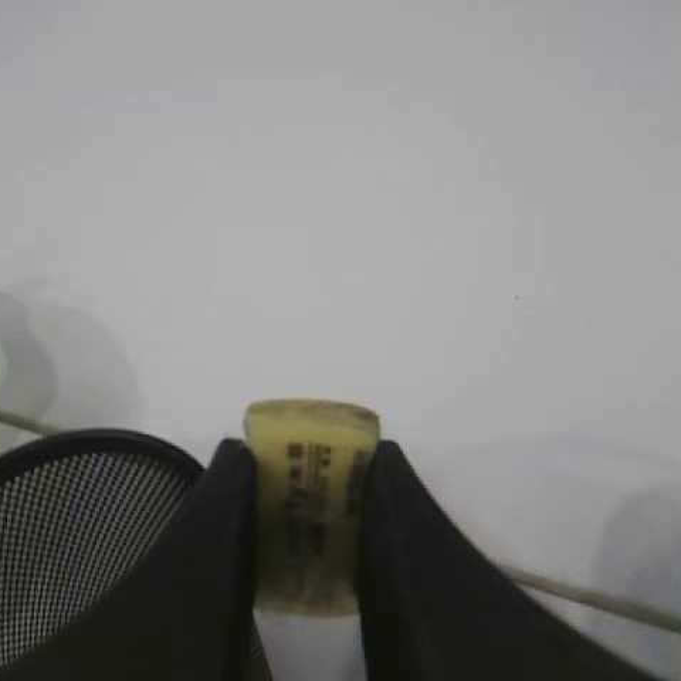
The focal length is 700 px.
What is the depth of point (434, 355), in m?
0.328
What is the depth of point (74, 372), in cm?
34.8
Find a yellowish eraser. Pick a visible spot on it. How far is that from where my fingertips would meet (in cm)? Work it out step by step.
Where the fingertips would meet: at (303, 458), depth: about 12.1 cm
Yellowish eraser: at (308, 497), depth: about 10.6 cm
Forward = object depth - fingertip depth = 10.6 - 12.1 = -1.5 cm
Right of the fingertips: about 0.1 cm
Down from the fingertips: about 0.3 cm
Straight-line distance = sqrt(forward^2 + right^2 + down^2) = sqrt((-1.5)^2 + 0.1^2 + 0.3^2) = 1.5 cm
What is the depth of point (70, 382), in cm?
34.4
